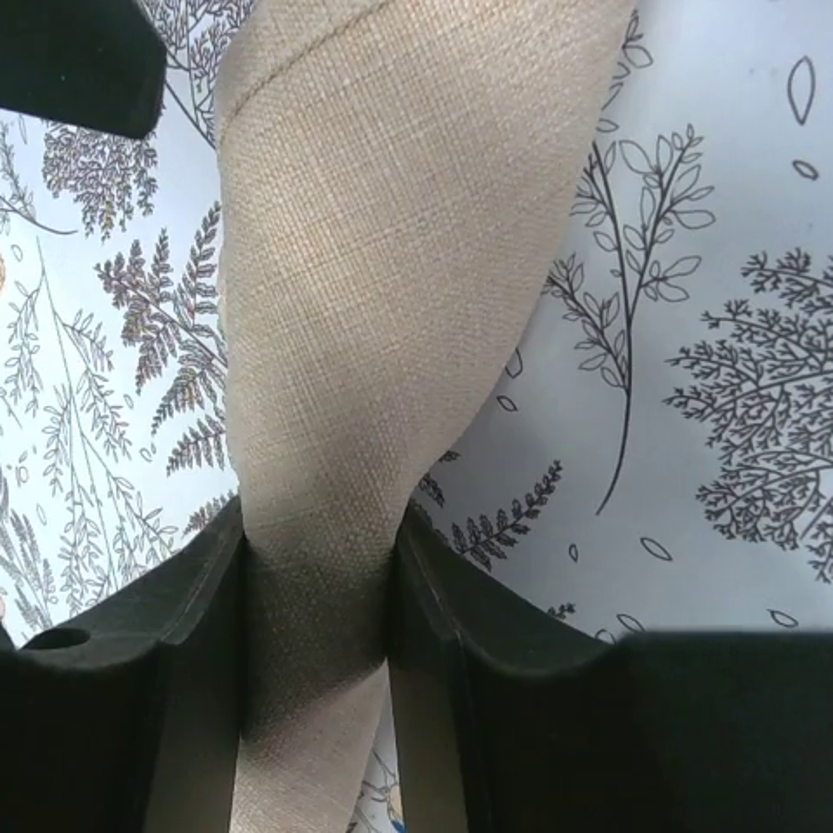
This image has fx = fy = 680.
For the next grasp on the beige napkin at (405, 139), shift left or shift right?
right
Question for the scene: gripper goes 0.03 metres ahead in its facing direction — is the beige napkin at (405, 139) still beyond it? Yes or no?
no
